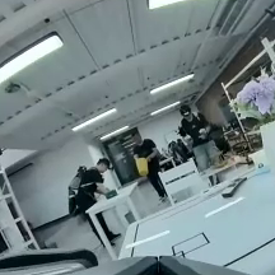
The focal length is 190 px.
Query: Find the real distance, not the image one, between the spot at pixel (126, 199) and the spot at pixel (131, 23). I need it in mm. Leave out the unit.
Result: 2407
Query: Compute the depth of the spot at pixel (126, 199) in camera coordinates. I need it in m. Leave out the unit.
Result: 2.111
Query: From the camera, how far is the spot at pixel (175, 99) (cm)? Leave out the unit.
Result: 497.8
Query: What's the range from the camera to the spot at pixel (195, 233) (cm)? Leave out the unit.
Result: 47.7
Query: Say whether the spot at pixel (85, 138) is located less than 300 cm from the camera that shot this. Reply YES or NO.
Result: NO
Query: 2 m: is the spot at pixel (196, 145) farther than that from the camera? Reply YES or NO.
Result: YES
